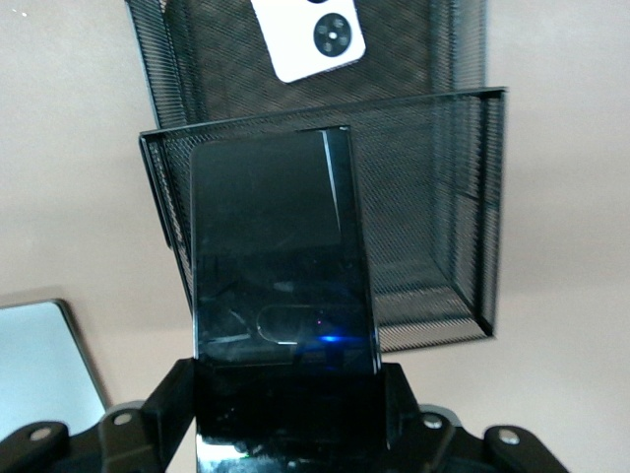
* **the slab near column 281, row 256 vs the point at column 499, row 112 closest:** The slab near column 281, row 256.
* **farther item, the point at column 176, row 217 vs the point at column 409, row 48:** The point at column 409, row 48.
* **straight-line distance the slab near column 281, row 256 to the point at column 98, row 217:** 0.357 metres.
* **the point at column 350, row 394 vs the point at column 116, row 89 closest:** The point at column 350, row 394.
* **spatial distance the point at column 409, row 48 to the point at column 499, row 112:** 0.155 metres.
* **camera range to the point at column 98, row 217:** 0.426 metres.
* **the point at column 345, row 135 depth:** 0.157 metres.
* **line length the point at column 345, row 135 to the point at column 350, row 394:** 0.102 metres.
